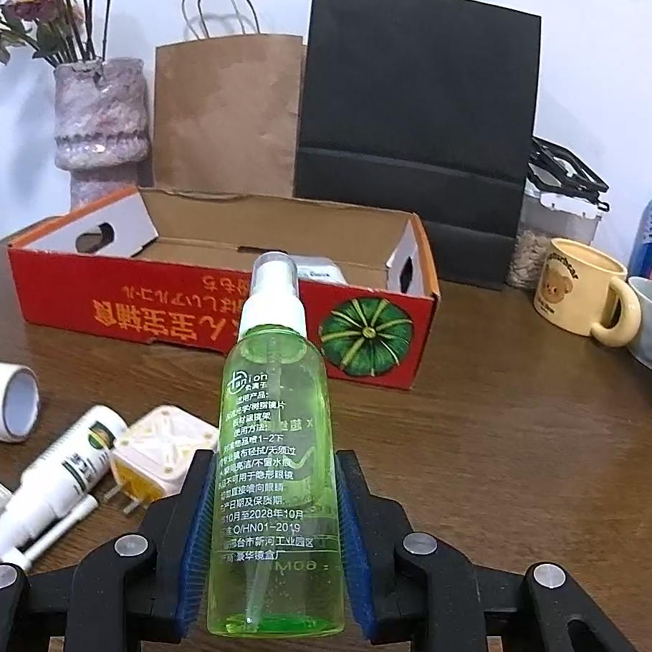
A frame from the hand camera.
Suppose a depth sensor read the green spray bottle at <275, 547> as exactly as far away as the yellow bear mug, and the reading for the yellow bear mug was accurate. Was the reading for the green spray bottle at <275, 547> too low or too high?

too high

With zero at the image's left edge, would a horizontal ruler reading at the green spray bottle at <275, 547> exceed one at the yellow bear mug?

no

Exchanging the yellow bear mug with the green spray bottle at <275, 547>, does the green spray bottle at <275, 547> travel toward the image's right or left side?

right

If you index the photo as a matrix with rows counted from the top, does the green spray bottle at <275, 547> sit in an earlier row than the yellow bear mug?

no

